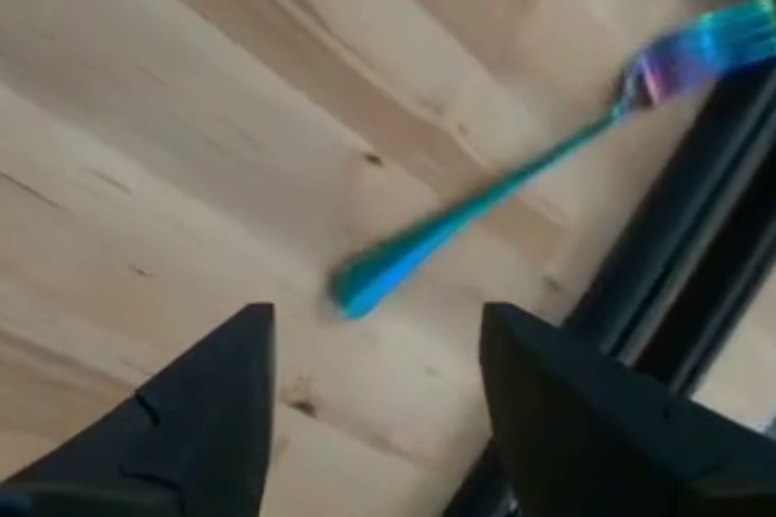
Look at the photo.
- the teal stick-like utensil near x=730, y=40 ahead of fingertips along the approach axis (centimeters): 20.9
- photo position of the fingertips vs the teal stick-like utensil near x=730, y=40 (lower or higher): lower
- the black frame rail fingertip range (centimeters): 29.7
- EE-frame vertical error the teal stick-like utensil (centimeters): up by 1.7
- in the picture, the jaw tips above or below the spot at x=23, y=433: above
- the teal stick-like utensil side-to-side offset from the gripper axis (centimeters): right by 16.0
